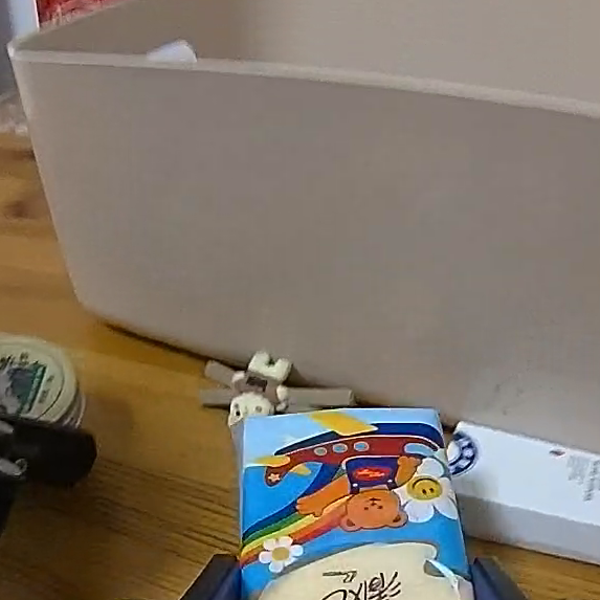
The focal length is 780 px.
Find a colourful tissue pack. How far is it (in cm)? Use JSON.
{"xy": [355, 569], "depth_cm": 13.3}
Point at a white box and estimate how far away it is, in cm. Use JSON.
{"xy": [530, 493], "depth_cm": 21.7}
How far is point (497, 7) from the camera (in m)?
0.338
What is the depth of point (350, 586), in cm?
13.0
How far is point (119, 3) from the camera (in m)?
0.299
